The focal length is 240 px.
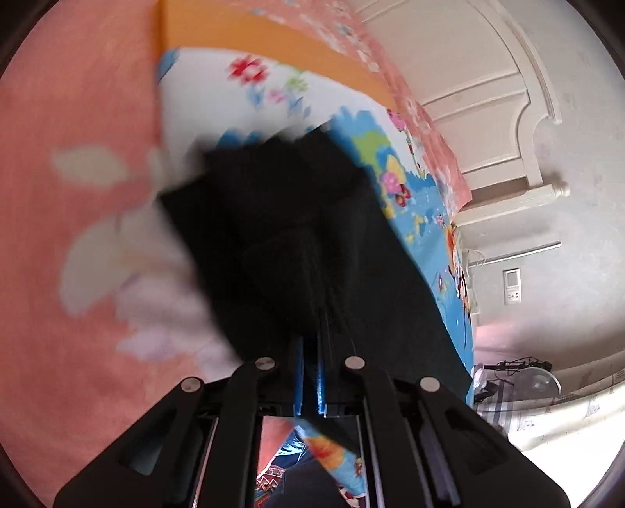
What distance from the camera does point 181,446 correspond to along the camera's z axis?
0.128 ft

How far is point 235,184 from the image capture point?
5.28 inches

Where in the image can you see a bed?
(78, 117)

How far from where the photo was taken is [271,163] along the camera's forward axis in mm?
160

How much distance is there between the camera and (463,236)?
2.941 ft

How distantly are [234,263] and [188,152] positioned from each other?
0.082 meters

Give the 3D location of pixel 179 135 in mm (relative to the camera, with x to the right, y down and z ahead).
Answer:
(-89, -82, 130)

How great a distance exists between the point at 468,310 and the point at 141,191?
793mm

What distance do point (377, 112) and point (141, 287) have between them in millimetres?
447

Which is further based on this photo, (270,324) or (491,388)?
(491,388)

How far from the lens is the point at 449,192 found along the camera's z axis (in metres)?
0.601

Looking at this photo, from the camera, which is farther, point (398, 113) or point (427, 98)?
point (427, 98)

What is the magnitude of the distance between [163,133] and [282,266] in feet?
0.394

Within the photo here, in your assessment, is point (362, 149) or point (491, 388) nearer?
point (362, 149)

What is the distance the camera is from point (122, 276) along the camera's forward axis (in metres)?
0.096

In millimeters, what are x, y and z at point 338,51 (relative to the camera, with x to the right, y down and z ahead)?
(56, -431, 365)

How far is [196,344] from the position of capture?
0.119m

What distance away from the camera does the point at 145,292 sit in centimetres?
10.5
